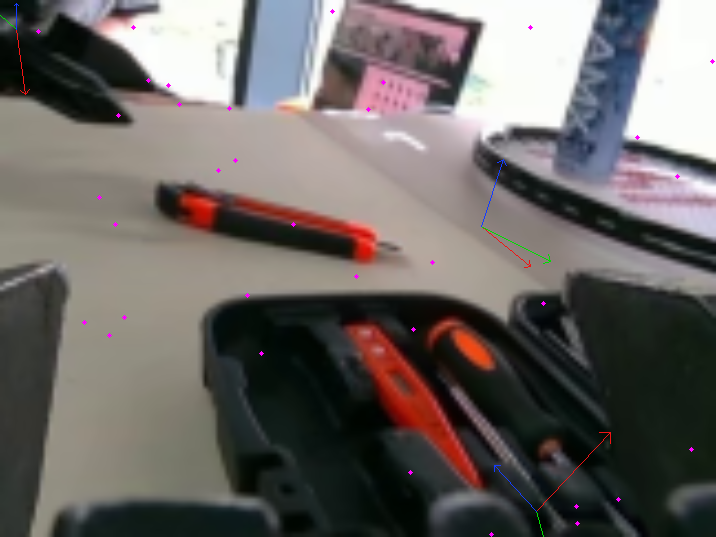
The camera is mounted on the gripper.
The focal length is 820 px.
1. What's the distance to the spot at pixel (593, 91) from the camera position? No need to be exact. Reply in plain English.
I'd estimate 64cm.
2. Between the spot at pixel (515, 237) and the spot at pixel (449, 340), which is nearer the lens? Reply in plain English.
The spot at pixel (449, 340), by the look of it.
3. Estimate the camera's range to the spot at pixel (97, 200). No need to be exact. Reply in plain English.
It's about 46cm away.
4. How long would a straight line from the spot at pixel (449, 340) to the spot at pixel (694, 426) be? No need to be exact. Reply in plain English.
Roughly 26cm.
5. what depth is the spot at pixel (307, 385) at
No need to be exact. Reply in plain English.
It's 31cm away.
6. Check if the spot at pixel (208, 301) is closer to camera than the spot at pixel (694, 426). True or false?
false
